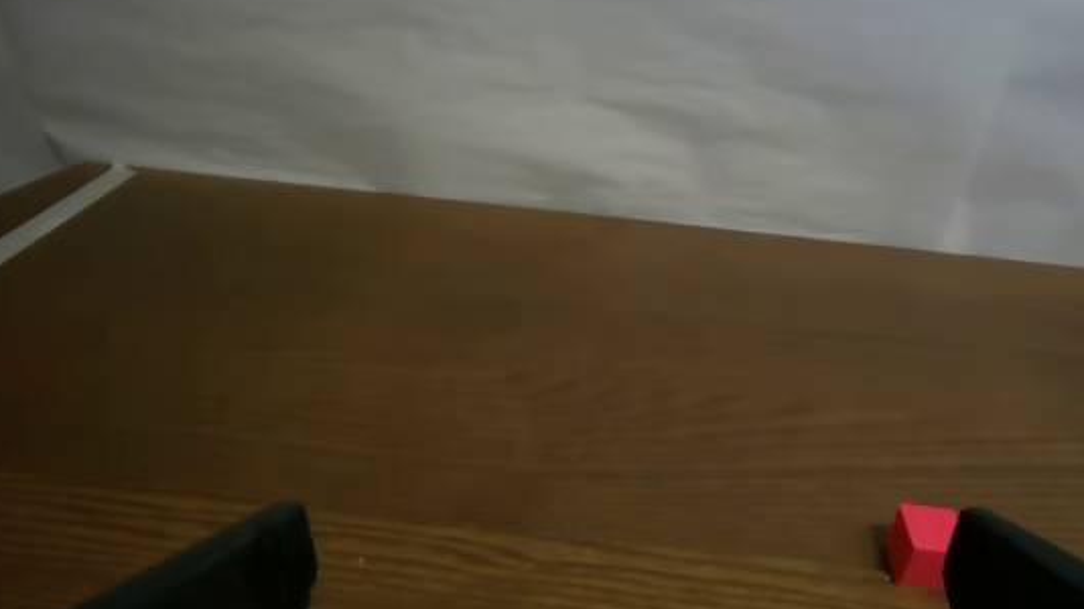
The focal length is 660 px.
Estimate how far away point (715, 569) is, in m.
0.302
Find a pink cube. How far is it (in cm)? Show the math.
Location: (922, 532)
Edges: (910, 586), (927, 507)
Span in pixels = sqrt((927 - 910)**2 + (586 - 507)**2) = 81 px
Physical span ~ 3.7 cm
Distance = focal length * physical span / span in pixels = 660 * 3.7 / 81 = 30.1 cm
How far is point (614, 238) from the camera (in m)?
0.616
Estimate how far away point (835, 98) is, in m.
0.585
